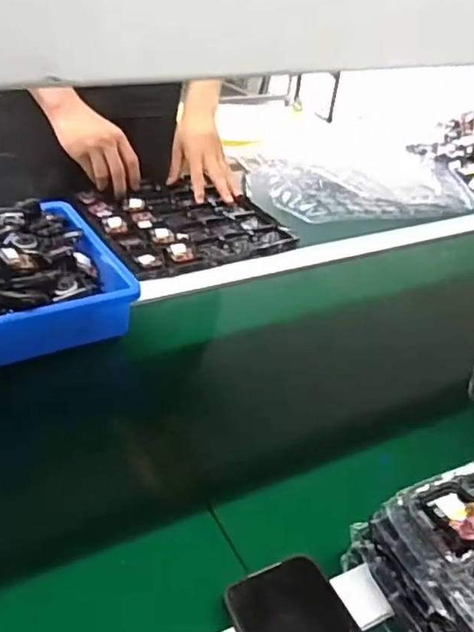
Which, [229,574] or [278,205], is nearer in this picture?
[229,574]

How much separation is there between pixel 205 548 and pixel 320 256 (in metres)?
0.526

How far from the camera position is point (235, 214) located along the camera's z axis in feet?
3.090

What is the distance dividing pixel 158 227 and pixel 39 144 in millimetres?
286

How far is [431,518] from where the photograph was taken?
39.0 cm

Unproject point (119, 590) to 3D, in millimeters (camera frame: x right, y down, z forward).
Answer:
(-89, 207, 426)

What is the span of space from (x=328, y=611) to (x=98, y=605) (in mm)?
169

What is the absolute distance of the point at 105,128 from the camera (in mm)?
871

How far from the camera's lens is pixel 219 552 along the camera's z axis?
0.457m

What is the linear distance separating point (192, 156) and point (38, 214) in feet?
1.061

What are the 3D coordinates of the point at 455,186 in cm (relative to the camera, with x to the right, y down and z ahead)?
(36.0, -21.1, 101.2)

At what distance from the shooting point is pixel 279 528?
0.475 meters

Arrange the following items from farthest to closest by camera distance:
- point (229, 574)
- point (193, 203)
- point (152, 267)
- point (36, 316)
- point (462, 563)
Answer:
point (193, 203)
point (152, 267)
point (36, 316)
point (229, 574)
point (462, 563)

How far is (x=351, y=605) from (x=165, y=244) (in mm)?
545

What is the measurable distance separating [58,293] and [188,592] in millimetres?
320

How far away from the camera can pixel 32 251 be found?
638mm

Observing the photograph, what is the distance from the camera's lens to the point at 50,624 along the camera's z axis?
414 mm

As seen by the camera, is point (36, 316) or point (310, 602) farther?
point (36, 316)

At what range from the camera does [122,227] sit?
33.74 inches

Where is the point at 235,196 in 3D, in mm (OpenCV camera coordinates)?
(-3, -191, 974)

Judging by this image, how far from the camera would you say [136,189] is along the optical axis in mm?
949

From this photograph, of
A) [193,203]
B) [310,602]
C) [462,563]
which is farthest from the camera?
[193,203]

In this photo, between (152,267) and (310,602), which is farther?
(152,267)
